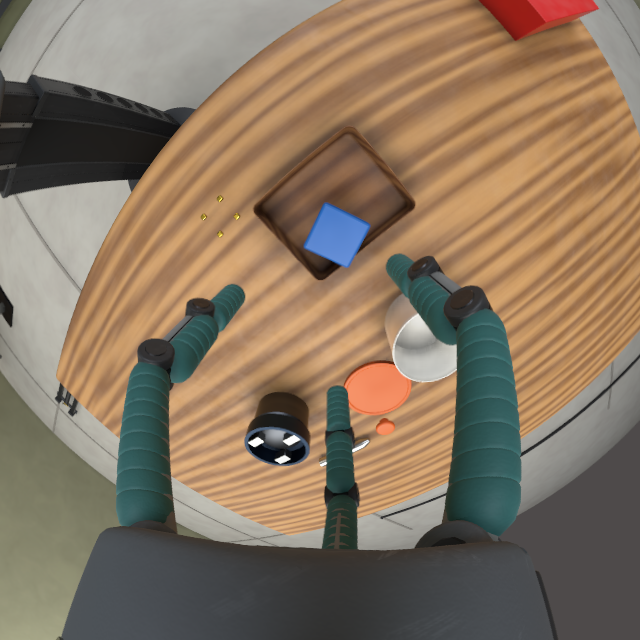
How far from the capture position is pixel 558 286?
1.232 ft

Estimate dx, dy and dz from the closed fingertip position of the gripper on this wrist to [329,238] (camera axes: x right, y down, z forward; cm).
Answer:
(0.9, -9.8, 13.7)

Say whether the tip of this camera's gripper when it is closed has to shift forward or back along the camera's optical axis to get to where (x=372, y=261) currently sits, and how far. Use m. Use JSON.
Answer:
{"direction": "forward", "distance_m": 0.210}

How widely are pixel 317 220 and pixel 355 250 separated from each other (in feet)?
0.183

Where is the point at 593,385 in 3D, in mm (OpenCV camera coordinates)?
(2504, 600, 1563)

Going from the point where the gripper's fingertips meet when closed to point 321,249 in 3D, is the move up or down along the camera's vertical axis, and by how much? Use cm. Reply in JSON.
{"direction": "up", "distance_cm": 8.7}

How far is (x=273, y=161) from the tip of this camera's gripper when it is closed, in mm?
271

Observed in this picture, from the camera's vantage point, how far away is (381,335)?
0.430m

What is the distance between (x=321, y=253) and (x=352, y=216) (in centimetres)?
5.6

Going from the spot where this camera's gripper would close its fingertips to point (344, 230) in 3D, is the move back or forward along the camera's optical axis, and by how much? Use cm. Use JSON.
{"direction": "forward", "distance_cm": 13.2}

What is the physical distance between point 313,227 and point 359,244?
56 millimetres

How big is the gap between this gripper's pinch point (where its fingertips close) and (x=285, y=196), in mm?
245

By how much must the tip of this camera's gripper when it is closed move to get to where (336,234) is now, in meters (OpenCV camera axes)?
(0.017, -0.103, 0.134)

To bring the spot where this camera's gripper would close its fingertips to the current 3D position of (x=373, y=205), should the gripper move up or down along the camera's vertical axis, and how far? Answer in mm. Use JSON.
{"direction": "up", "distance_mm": 158}

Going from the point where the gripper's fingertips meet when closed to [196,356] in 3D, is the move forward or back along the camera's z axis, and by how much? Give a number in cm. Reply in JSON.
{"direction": "back", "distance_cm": 6.5}

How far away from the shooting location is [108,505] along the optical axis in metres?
2.263

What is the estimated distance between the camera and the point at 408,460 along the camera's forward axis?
0.583 meters

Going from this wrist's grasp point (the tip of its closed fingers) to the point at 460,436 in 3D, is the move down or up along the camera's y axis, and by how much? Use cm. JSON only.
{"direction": "down", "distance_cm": 1.9}

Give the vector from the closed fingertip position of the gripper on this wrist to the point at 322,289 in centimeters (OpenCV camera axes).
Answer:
(0.2, -5.0, 23.1)

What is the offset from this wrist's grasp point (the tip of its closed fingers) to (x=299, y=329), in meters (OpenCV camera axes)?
(-0.034, 0.010, 0.262)
